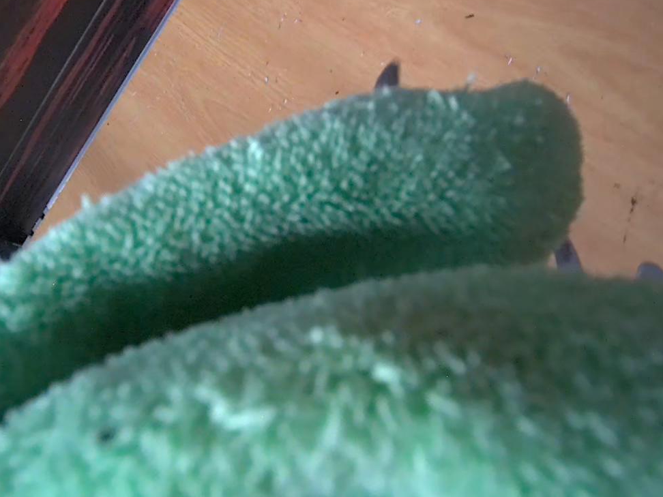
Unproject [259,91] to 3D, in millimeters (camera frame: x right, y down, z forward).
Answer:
(-76, -149, 464)

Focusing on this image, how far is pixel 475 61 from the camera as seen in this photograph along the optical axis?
0.37 m

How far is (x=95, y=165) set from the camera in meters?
0.56

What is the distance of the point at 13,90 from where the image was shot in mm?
552

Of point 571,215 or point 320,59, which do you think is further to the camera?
point 320,59

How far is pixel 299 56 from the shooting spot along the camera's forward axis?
0.45 metres

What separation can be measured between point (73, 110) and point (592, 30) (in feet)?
2.03

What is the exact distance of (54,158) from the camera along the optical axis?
2.093 feet

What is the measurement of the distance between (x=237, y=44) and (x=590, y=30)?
326 millimetres

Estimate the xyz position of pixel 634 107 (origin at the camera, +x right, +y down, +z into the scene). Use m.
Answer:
(0.189, -0.084, 0.318)

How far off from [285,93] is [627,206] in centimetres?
29.2

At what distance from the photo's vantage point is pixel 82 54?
0.59m

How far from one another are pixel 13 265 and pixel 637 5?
398 mm

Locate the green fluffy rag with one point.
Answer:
(395,414)

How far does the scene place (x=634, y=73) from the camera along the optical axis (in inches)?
12.74

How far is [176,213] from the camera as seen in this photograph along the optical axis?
0.06m

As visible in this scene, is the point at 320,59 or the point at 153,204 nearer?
the point at 153,204

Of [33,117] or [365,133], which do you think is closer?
[365,133]
